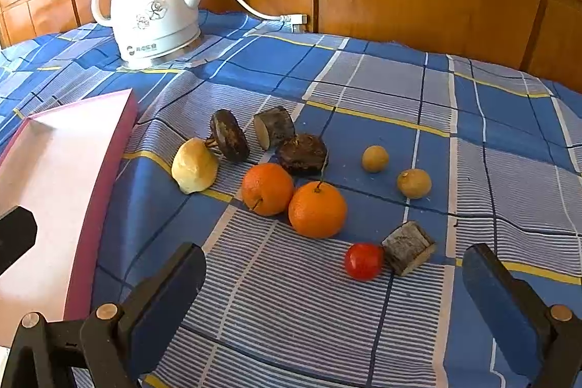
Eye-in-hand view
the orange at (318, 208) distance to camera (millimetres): 212
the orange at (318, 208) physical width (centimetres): 4.1
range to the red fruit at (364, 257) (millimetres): 195
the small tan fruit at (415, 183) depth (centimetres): 25.3
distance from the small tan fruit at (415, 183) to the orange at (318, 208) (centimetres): 8.8
